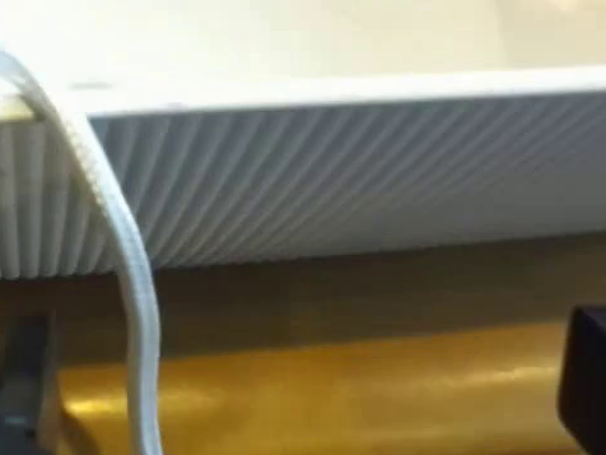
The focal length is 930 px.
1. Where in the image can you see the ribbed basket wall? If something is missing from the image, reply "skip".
(x=325, y=167)
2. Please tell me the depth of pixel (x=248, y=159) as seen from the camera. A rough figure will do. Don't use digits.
twenty-one centimetres
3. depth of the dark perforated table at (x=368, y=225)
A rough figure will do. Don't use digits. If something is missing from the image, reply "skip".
skip
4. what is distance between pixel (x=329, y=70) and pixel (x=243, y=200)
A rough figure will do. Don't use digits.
fifteen centimetres
